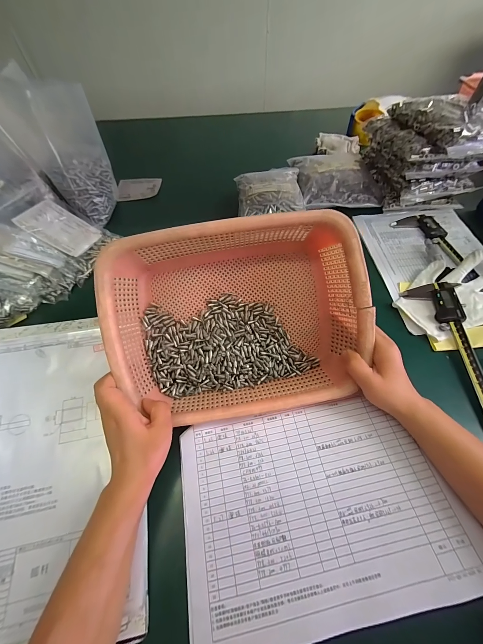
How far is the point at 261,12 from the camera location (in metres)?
1.208

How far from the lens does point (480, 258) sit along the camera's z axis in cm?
39.6

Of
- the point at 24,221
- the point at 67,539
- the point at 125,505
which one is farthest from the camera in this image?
the point at 24,221

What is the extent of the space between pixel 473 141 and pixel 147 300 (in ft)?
1.989

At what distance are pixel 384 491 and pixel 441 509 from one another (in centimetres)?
5.5

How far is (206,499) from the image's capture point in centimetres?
28.0

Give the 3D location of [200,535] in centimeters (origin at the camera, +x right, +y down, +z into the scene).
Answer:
(-4.2, 22.2, 26.3)

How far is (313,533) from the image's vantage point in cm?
26.0

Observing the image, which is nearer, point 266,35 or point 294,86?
point 266,35

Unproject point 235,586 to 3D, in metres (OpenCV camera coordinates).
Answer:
(-0.006, 0.251, 0.240)

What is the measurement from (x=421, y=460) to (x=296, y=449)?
0.142 m

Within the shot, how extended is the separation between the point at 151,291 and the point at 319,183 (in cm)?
45.7

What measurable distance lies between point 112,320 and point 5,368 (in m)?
0.187

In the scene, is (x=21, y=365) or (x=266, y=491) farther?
(x=21, y=365)

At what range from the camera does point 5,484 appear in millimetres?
277

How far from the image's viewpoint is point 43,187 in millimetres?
516

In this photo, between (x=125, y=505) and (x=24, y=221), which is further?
(x=24, y=221)

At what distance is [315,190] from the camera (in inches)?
22.00

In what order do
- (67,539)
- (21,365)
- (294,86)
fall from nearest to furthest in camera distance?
(67,539), (21,365), (294,86)

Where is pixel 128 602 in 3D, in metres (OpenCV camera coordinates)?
(-0.102, 0.255, 0.230)

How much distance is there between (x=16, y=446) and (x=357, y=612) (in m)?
0.390

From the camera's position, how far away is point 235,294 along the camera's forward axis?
351mm

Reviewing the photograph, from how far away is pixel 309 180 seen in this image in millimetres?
571
